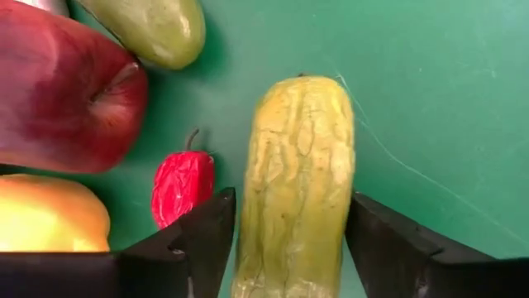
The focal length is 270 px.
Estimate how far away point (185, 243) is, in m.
0.061
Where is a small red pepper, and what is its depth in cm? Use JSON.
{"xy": [183, 185], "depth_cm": 11.3}
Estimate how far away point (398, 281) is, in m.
0.067
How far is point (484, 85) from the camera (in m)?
0.113
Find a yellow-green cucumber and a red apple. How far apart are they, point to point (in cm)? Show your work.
Yellow-green cucumber: pixel (298, 182), depth ~ 8.7 cm
Red apple: pixel (67, 91), depth ~ 9.0 cm
Offset across the image ~ 8.4 cm
Depth offset = 9.0 - 8.7 = 0.3 cm
Total distance = sqrt(offset across the image**2 + depth offset**2) = sqrt(8.4**2 + 0.3**2) = 8.4 cm
